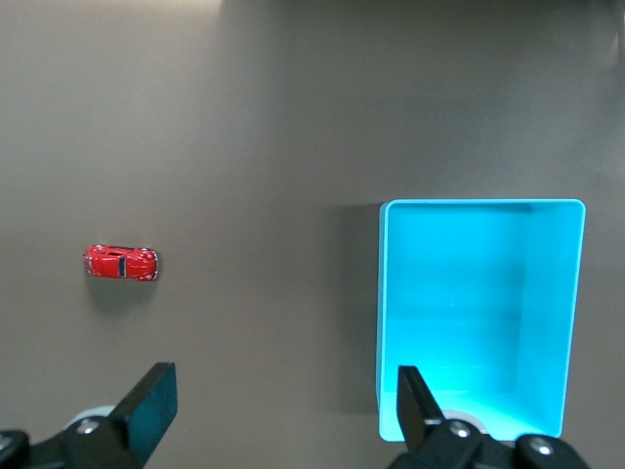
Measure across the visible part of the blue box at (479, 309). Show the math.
Physical size: about 32.0 cm
Opposite edges: (477, 417), (482, 201)
Size in pixels = sqrt((482 - 477)^2 + (417 - 201)^2) = 216 px
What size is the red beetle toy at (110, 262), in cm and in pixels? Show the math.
Physical size: about 11.0 cm
Opposite edges: (83, 260), (158, 266)
Size in pixels = sqrt((158 - 83)^2 + (266 - 260)^2) = 75 px
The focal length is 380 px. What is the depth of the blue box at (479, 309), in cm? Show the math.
Depth = focal length * physical size / size in pixels = 380 * 32.0 / 216 = 56.3 cm
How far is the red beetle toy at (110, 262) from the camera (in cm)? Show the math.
Depth = focal length * physical size / size in pixels = 380 * 11.0 / 75 = 55.7 cm
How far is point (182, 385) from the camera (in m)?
0.594
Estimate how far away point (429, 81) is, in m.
0.526
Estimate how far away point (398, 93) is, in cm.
52.9
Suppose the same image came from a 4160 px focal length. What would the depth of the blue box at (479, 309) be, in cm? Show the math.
Depth = focal length * physical size / size in pixels = 4160 * 32.0 / 216 = 616.3 cm
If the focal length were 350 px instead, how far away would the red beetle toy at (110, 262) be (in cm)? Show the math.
Depth = focal length * physical size / size in pixels = 350 * 11.0 / 75 = 51.3 cm
